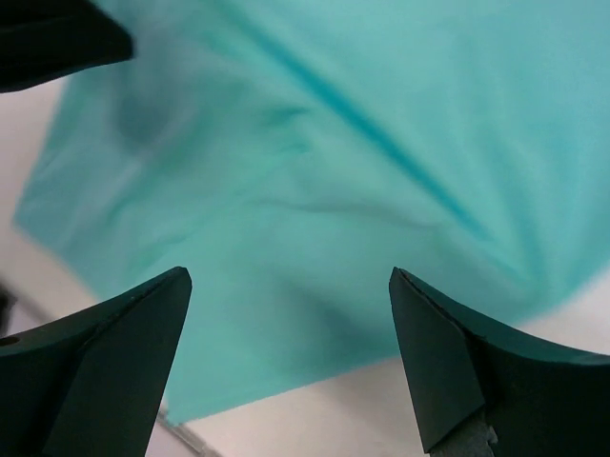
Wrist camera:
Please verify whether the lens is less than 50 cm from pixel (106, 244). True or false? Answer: true
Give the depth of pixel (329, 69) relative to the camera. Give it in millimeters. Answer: 251 mm
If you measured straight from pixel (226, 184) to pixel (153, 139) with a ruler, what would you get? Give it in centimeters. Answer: 7.8 cm
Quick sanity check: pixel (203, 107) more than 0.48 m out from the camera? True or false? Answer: false
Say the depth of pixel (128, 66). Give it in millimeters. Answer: 307 mm
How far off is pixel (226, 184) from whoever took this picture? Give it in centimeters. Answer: 28.9 cm
